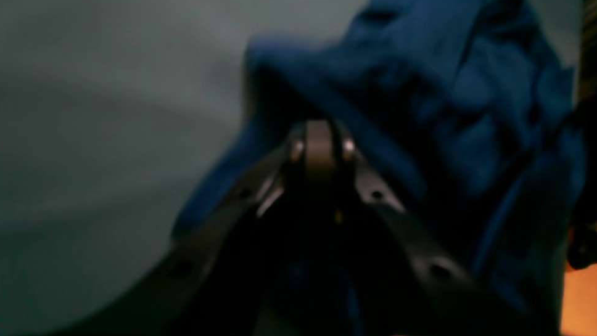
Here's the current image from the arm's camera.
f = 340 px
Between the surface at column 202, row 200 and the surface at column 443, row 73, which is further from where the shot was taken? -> The surface at column 443, row 73
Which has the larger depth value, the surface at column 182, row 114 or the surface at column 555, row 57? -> The surface at column 555, row 57
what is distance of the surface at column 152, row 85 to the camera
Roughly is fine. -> 7 in
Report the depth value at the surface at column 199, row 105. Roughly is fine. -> 8 in
